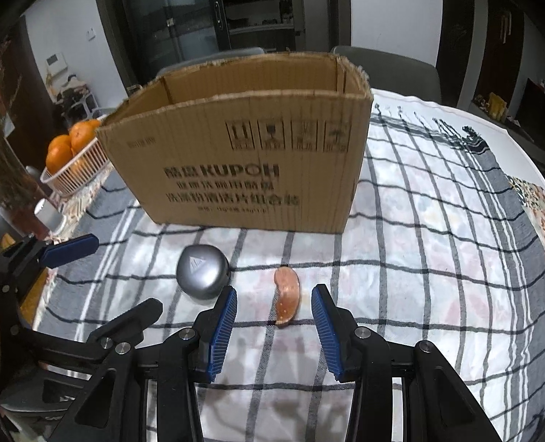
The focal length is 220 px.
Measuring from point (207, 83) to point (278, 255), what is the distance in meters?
0.229

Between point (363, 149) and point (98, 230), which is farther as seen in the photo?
point (98, 230)

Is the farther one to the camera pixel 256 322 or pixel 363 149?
pixel 256 322

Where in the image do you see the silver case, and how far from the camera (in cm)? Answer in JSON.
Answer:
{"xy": [203, 271], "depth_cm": 18.9}

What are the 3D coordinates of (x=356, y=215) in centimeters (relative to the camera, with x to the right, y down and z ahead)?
(9.5, -0.7, 23.9)

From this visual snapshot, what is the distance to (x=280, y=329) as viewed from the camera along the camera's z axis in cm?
17.6

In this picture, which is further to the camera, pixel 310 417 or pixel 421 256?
pixel 421 256

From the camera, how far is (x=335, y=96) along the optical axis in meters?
0.110

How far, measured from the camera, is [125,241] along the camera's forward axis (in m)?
0.252

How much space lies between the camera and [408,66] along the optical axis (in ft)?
1.472

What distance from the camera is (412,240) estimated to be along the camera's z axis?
0.212 m

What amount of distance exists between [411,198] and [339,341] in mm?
246

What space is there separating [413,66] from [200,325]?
0.772 meters

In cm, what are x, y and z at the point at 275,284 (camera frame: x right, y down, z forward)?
(0.3, 5.9, 20.2)

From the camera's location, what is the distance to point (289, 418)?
126 millimetres

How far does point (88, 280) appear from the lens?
0.720 feet

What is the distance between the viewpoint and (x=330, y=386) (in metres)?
0.140

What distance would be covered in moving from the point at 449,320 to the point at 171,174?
11.88 inches
